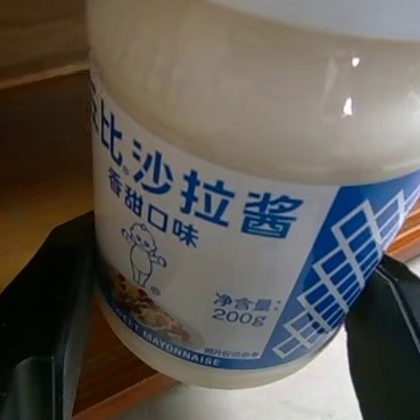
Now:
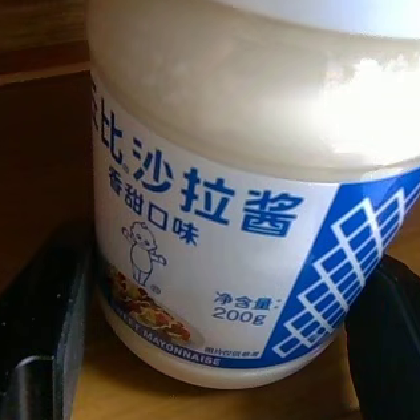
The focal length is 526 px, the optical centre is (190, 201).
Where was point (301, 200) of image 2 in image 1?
moved
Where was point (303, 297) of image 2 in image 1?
on the gripper
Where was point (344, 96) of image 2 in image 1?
moved
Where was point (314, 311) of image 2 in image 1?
on the gripper
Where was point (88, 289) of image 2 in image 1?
on the gripper
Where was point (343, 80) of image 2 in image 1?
moved
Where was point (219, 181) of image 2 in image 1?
moved
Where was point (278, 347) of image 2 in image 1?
on the gripper
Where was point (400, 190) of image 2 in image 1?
on the gripper
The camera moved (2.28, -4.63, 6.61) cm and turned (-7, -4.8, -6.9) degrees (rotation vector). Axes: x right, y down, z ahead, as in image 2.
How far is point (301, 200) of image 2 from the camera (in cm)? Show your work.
Match in image 1: it moved, so can't triangulate
Depth ~ 6.4 cm
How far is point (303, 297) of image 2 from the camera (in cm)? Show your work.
Match in image 1: it moves with the camera, so can't triangulate
Depth ~ 7.8 cm
